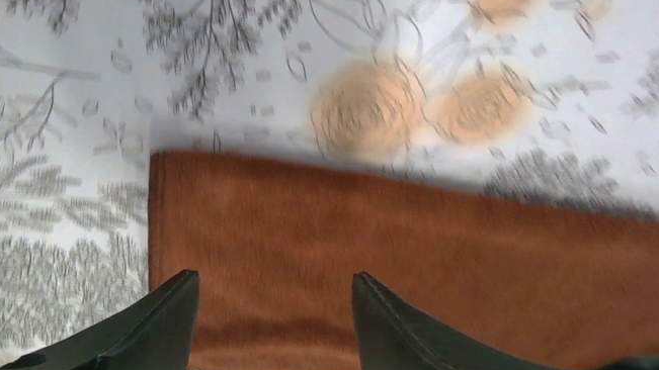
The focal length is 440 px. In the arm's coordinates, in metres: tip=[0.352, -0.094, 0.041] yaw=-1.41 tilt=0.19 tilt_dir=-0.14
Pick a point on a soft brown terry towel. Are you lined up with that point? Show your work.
Soft brown terry towel: pixel (574, 288)
Where the gripper would land: (271, 213)
Offset right in the picture ≈ 0.145 m
Offset up in the picture ≈ -0.047 m
Picture right, in the arm's axes = (cos(yaw), sin(yaw)) = (cos(-1.41), sin(-1.41)) = (0.160, -0.987)
Picture up, in the arm's axes = (-sin(yaw), cos(yaw)) = (0.987, 0.160)
Move = offset right * picture right + offset up * picture up = 0.145 * (0.160, -0.987) + (-0.047) * (0.987, 0.160) = (-0.023, -0.151) m
Target = tip + move = (0.352, -0.094) + (-0.023, -0.151) = (0.329, -0.245) m
Distance to move = sqrt((-0.023)^2 + (-0.151)^2) = 0.153 m
Lined up (within 0.02 m)? 0.153 >= 0.02, so no
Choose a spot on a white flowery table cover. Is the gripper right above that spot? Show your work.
White flowery table cover: pixel (508, 86)
Where the gripper would land: (271, 213)
Offset right in the picture ≈ 0.083 m
Offset up in the picture ≈ 0.051 m
Picture right, in the arm's axes = (cos(yaw), sin(yaw)) = (cos(-1.41), sin(-1.41)) = (0.160, -0.987)
Picture up, in the arm's axes = (-sin(yaw), cos(yaw)) = (0.987, 0.160)
Move = offset right * picture right + offset up * picture up = 0.083 * (0.160, -0.987) + 0.051 * (0.987, 0.160) = (0.064, -0.074) m
Target = tip + move = (0.352, -0.094) + (0.064, -0.074) = (0.416, -0.168) m
Distance to move = sqrt(0.064^2 + (-0.074)^2) = 0.098 m
Lined up (within 0.02 m)? 0.098 >= 0.02, so no
